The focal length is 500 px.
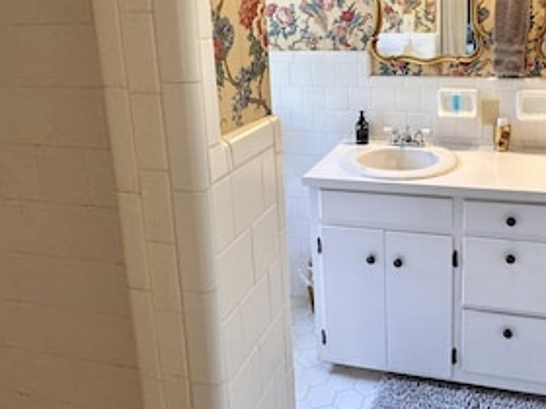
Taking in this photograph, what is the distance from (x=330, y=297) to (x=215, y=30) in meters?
1.54

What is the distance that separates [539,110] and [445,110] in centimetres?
40

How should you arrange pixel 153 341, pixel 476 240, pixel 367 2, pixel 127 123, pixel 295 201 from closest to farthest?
pixel 127 123
pixel 153 341
pixel 476 240
pixel 367 2
pixel 295 201

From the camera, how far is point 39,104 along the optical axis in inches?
36.7

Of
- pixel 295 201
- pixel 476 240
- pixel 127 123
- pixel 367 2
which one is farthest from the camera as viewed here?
pixel 295 201

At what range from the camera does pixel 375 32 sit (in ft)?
7.03

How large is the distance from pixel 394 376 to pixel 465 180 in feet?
3.00

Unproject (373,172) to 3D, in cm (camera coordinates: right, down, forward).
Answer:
(39, -13, 189)

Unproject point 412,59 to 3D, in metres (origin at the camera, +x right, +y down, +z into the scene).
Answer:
(0.63, -0.65, 2.11)

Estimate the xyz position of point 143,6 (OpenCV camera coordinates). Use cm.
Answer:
(-17, -28, 71)

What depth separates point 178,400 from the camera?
96 centimetres

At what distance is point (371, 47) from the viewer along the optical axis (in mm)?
2173

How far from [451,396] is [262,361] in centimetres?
131

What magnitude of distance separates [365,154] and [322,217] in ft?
1.12

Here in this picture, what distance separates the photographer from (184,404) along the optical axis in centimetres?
95

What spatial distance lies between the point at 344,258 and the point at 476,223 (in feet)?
1.77

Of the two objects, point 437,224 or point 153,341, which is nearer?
point 153,341

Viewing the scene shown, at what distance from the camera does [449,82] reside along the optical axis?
207cm

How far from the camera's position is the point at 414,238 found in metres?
1.88

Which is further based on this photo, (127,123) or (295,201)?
(295,201)

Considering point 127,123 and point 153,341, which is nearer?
point 127,123

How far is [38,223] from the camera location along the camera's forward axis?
3.39 feet

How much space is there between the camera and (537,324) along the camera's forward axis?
1815 millimetres
